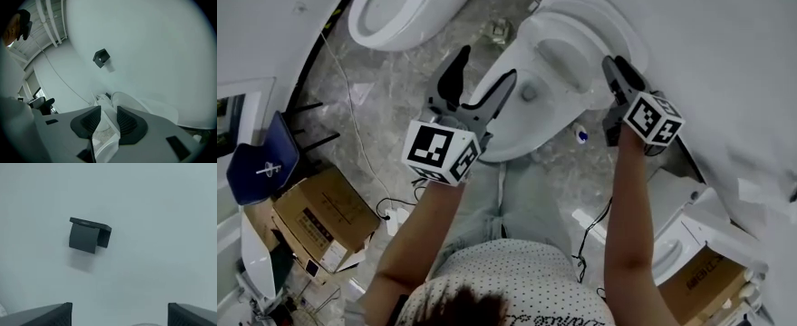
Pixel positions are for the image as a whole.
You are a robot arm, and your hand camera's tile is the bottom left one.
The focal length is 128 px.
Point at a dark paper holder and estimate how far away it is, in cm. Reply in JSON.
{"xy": [89, 235], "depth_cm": 52.0}
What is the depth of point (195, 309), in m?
0.067
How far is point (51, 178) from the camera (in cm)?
67.9
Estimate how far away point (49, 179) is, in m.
0.682
